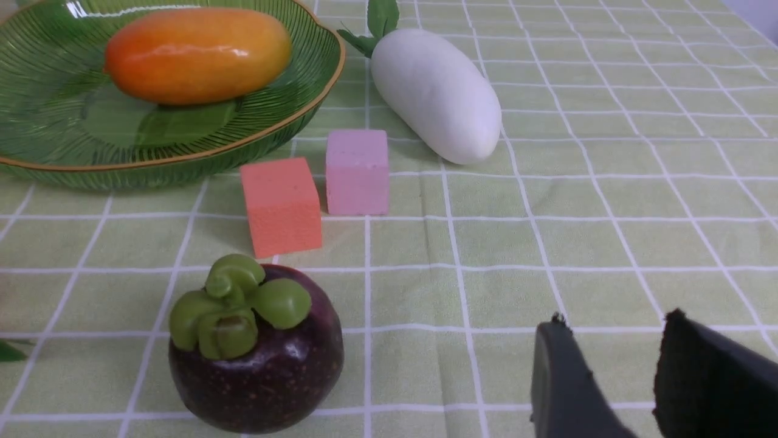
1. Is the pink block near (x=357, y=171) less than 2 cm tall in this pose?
No
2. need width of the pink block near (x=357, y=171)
Approximately 3.4 cm
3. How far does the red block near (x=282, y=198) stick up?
Approximately 3.5 cm
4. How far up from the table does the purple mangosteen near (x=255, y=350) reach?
Approximately 6.5 cm
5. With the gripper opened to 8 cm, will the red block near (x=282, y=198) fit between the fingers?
Yes
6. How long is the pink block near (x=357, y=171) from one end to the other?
Approximately 4.8 cm
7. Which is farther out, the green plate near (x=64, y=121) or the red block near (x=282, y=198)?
The green plate
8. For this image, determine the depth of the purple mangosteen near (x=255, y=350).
Approximately 18.9 cm
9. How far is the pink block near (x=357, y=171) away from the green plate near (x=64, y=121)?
Approximately 21.1 cm
